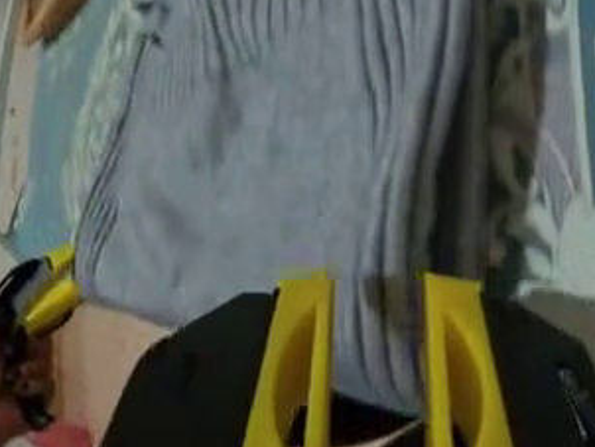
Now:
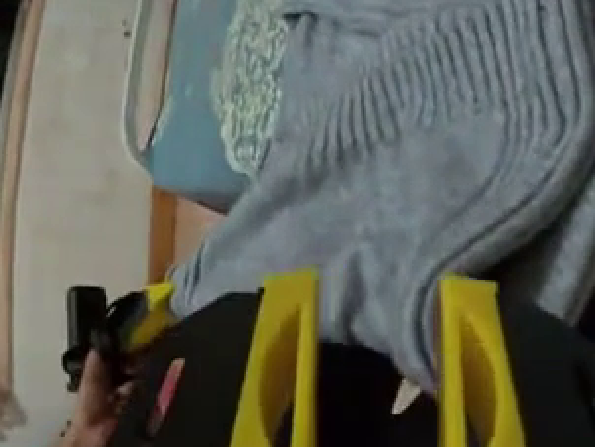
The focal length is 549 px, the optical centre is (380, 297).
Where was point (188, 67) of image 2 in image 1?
[44, 152]
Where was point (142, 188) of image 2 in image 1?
hidden
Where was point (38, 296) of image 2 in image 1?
out of view
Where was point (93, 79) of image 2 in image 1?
out of view
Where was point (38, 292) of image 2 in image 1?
out of view
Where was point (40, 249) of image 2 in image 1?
out of view
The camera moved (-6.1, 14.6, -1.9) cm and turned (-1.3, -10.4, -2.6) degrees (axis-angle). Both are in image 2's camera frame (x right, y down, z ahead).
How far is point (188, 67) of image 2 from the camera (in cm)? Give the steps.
Same point in image 1: (44, 152)
Lens distortion: too large to triangulate
Depth: about 105.2 cm
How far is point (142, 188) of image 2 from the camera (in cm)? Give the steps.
Same point in image 1: hidden, so can't triangulate
Depth: about 301.2 cm
